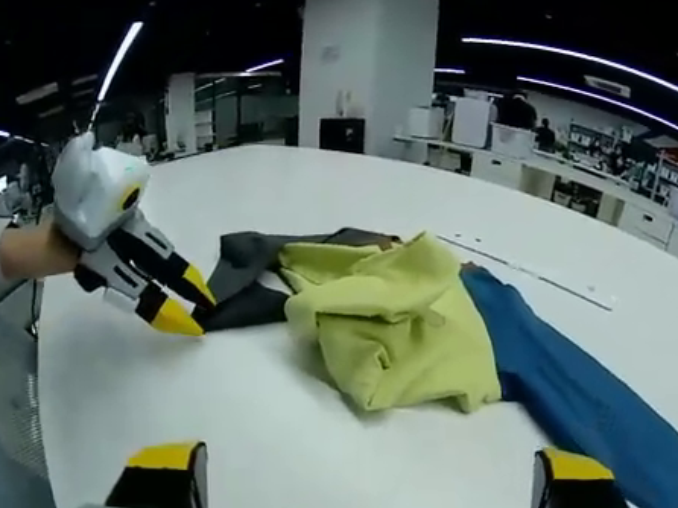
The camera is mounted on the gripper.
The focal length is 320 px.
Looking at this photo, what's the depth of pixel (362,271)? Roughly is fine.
I'd estimate 30 centimetres.
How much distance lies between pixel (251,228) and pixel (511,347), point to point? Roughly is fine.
I'd say 42 centimetres.
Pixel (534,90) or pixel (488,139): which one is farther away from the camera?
The more distant is pixel (534,90).
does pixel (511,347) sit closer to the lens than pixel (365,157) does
Yes
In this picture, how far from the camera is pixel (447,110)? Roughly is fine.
240 centimetres from the camera.
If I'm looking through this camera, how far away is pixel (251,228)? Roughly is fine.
Around 52 centimetres.
